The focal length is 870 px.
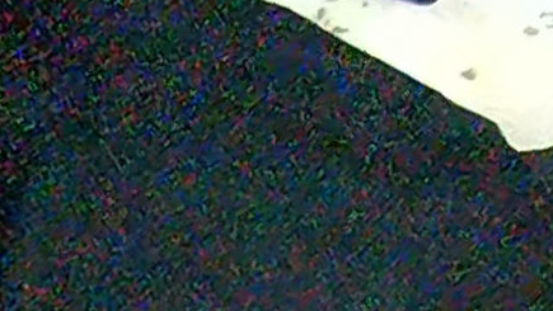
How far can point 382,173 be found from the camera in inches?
15.28

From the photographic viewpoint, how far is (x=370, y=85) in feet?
1.296

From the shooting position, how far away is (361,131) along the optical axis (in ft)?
1.288

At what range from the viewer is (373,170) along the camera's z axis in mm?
389

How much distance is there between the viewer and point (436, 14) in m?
0.514

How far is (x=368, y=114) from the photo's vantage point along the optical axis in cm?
39.4

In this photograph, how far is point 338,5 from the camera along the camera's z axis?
19.98 inches

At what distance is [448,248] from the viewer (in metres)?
0.374

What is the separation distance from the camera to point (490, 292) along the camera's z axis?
0.366 m
